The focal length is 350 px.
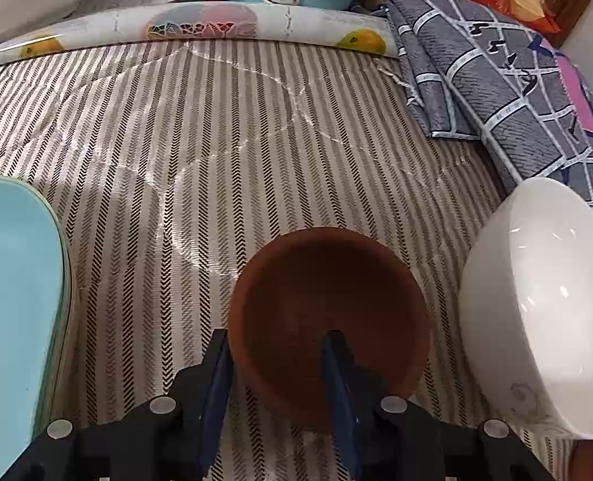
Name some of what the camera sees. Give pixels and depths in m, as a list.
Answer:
- floral mat [192,22]: 0.196 m

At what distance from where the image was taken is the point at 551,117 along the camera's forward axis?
0.739ft

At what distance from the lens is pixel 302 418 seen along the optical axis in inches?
3.85

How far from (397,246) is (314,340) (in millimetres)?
69

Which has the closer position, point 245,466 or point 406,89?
point 245,466

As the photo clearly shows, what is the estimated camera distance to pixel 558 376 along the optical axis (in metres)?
0.13

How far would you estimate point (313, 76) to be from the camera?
218 mm

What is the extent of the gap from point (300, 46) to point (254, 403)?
23.9 cm

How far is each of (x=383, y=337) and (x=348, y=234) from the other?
0.137 ft

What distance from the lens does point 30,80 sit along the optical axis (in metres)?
0.17

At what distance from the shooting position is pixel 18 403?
0.291ft

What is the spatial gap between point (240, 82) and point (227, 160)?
6.7 cm

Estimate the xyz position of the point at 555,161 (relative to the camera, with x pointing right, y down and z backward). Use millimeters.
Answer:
(148, -46, -153)

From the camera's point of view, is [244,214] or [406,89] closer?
[244,214]

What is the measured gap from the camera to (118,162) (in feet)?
0.51

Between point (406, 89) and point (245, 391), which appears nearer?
point (245, 391)

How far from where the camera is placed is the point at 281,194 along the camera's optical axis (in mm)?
165

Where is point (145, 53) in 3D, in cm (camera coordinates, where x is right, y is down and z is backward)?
(-10.3, -13.2, -19.9)
